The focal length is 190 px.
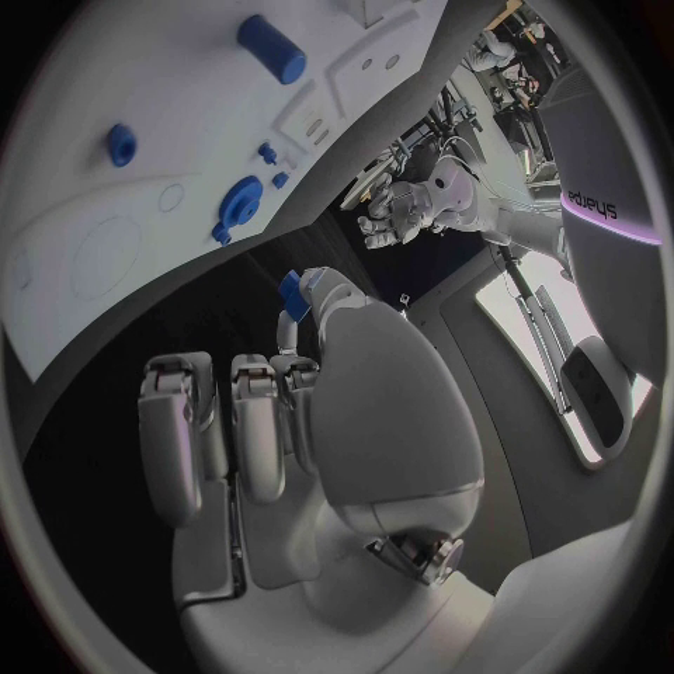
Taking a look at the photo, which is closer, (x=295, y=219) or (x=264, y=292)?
(x=295, y=219)

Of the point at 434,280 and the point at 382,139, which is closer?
the point at 382,139

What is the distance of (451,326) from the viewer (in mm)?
2063

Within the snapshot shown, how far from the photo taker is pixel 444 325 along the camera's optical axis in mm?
2189

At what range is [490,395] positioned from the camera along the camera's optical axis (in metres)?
1.191

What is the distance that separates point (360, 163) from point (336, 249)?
1.519 metres

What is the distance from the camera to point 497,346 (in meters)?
1.382

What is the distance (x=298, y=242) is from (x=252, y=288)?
62.3cm

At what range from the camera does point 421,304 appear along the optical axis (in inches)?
115.97

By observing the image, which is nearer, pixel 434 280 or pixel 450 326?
pixel 450 326

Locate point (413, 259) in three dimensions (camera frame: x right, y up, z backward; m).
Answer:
(1.361, 1.038, -2.873)

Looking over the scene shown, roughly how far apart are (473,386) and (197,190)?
6.258ft

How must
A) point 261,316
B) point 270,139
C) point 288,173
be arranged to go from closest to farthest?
point 270,139 → point 288,173 → point 261,316

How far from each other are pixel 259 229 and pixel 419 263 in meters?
3.131

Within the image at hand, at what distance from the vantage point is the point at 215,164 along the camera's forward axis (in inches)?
4.50

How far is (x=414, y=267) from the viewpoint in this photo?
114.77 inches

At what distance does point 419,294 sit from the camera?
3055 mm

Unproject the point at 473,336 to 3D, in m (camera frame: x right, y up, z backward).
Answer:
(1.525, 0.006, -1.692)

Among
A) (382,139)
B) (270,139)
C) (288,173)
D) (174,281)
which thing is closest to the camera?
(270,139)

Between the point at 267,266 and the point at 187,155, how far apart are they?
2.621 ft

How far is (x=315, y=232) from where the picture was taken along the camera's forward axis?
61.88 inches

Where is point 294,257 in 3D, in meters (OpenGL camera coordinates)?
(-0.223, 0.379, -1.079)

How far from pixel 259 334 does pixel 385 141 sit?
0.681 meters
